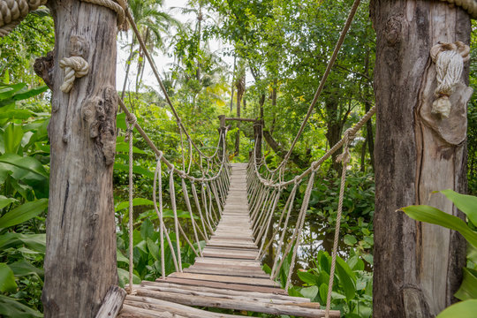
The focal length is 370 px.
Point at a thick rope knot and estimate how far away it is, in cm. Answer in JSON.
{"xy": [447, 72], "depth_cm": 138.2}
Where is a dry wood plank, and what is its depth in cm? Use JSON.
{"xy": [221, 291], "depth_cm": 220.0}
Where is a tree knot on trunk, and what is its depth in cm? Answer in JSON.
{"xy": [102, 121], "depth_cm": 164.3}
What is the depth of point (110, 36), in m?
1.724
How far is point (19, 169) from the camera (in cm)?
218.3
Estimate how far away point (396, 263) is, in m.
1.449
